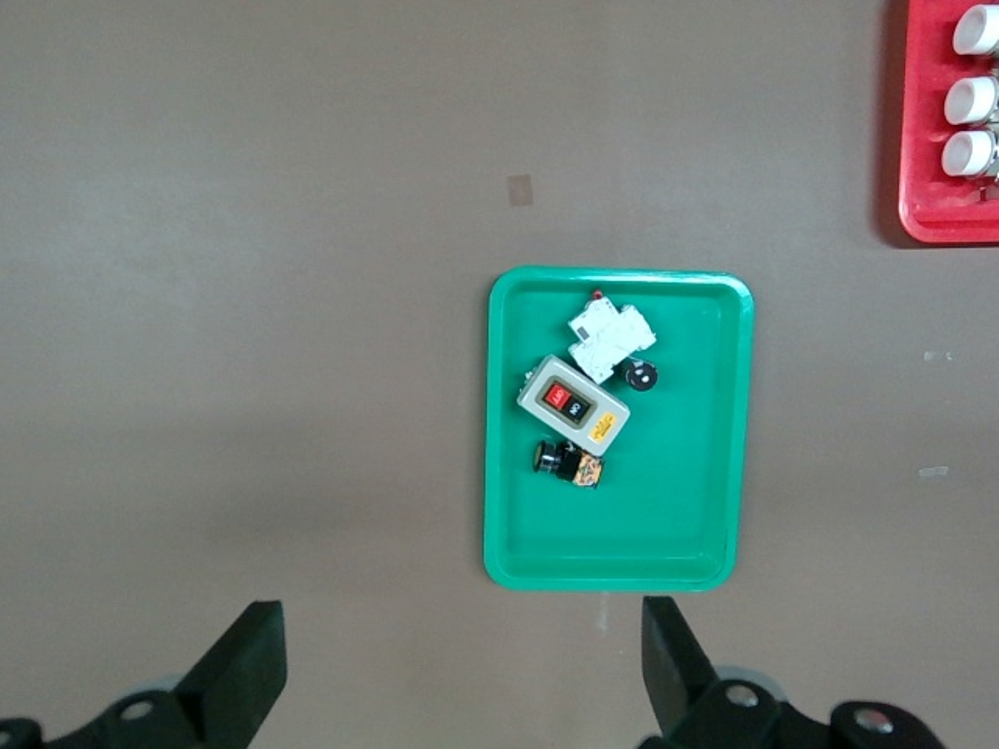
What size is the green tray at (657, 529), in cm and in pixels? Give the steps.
Physical span ≈ 32.5 cm
Edges: (613, 588), (622, 270)
Apparent span = sqrt((622 - 613)^2 + (588 - 270)^2) = 318 px
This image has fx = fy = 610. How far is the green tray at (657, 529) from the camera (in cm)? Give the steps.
Distance = focal length * physical span / apparent span = 610 * 32.5 / 318 = 62.3 cm
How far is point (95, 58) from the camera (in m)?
0.575
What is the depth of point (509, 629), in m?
0.660
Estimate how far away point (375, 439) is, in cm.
63.0
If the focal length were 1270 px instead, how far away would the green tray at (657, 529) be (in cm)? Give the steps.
Distance = focal length * physical span / apparent span = 1270 * 32.5 / 318 = 129.8 cm
